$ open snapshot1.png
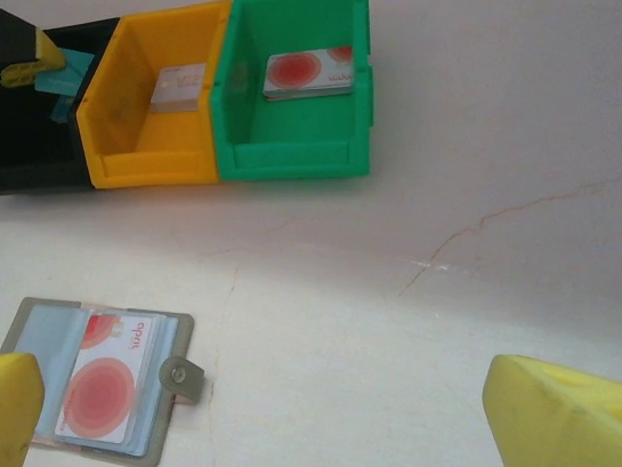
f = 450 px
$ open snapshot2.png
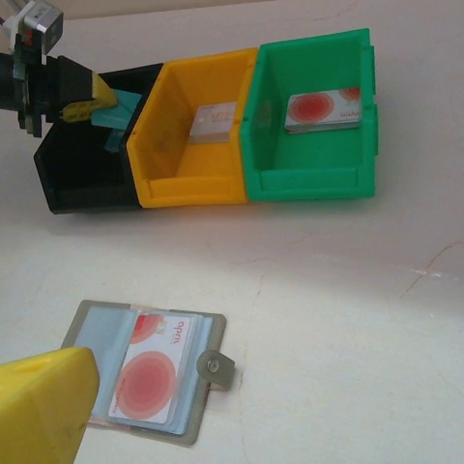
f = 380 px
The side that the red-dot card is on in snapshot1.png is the left.
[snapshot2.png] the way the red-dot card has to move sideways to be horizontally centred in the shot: right.
